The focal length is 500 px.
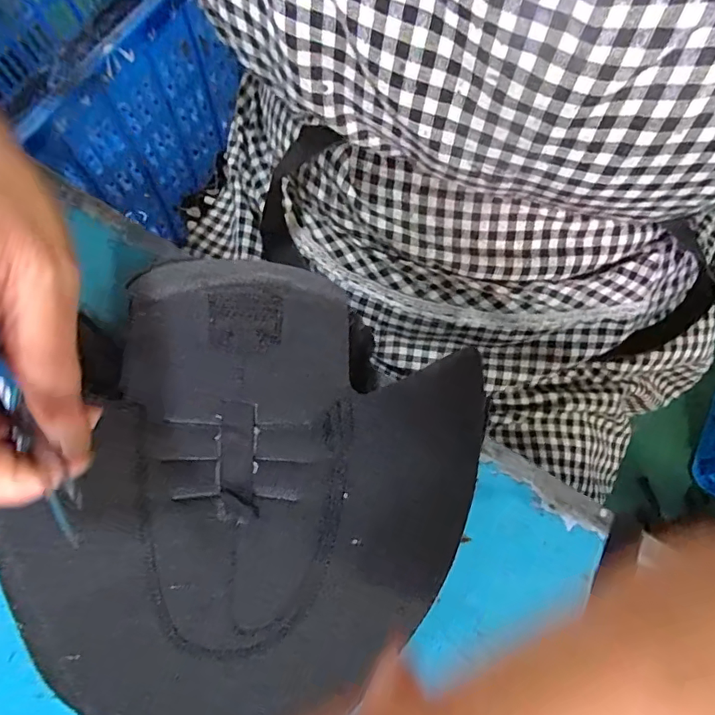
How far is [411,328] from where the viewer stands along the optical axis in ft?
1.091

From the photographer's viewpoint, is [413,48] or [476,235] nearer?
[413,48]

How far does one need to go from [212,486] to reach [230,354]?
0.053 metres

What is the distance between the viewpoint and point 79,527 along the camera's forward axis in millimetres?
184

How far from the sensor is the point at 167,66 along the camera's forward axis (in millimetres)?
510

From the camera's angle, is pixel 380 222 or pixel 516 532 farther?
pixel 380 222

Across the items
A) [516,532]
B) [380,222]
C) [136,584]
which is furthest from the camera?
[380,222]

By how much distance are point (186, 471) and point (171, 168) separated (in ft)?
1.616

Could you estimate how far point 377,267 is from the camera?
1.030 feet

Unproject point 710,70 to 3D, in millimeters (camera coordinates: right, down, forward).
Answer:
(108, -87, 160)

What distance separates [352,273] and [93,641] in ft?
0.777

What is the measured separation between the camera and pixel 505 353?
1.135 feet

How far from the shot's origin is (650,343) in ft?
1.142

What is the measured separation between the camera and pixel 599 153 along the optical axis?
0.626 feet

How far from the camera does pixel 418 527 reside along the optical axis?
0.184 meters

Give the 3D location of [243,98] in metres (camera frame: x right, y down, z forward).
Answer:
(-0.085, -0.193, 0.393)

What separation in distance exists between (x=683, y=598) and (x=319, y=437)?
137 millimetres

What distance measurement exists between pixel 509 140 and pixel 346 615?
0.191 metres

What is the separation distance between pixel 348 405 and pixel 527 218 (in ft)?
0.499

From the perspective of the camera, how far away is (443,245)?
287mm

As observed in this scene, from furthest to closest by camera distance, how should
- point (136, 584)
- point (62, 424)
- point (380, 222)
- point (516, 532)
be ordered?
point (380, 222), point (516, 532), point (136, 584), point (62, 424)

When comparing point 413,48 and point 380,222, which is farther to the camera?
point 380,222

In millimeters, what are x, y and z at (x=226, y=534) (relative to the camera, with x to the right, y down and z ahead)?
(-50, 68, 187)
